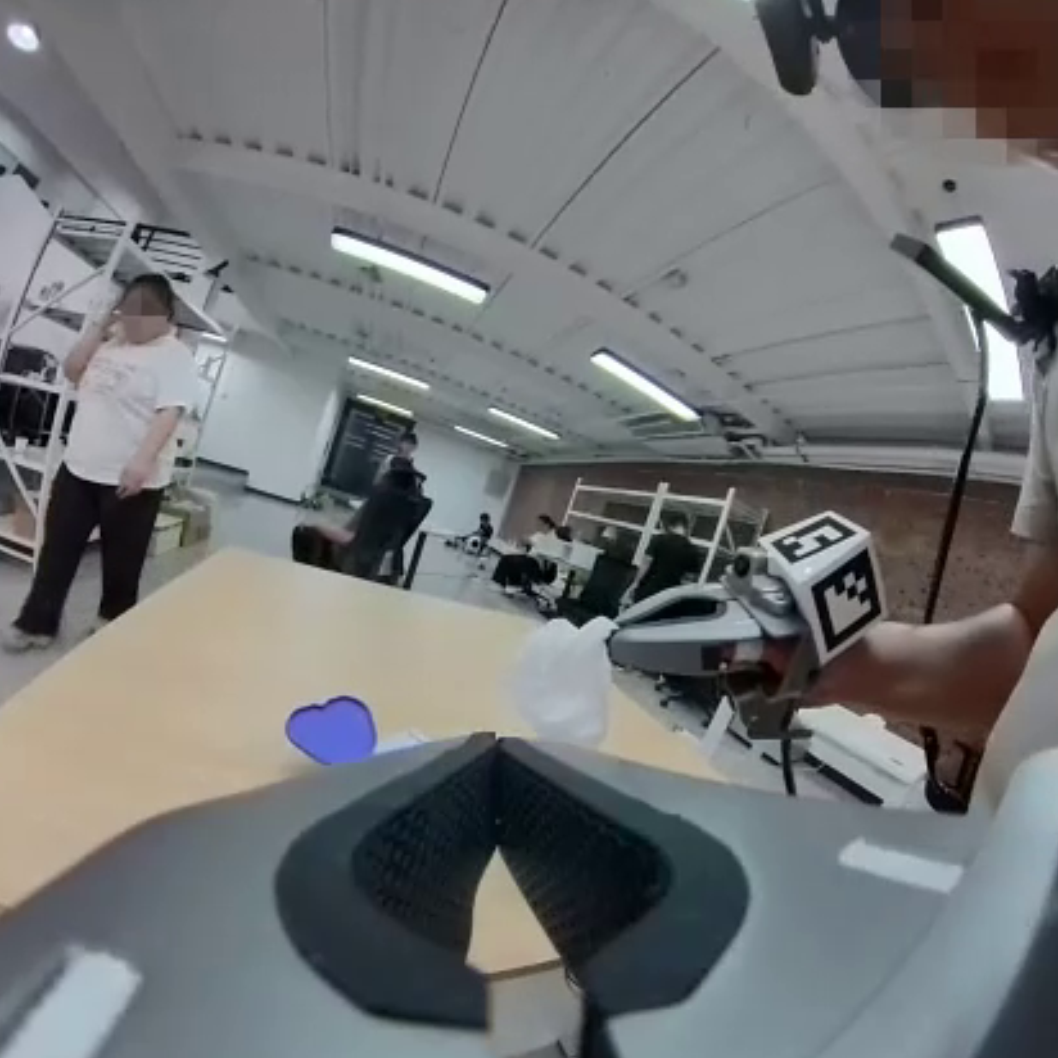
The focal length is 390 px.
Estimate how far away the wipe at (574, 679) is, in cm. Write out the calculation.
Real size ≈ 7.6 cm
Endpoints: (509, 674), (612, 683)
Apparent size = √((612 − 509)² + (683 − 674)²) = 103 px
Depth = focal length × real size / apparent size = 390 × 7.6 / 103 = 28.8 cm
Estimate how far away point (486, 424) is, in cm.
562.4
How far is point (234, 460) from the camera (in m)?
5.56
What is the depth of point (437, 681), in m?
0.68
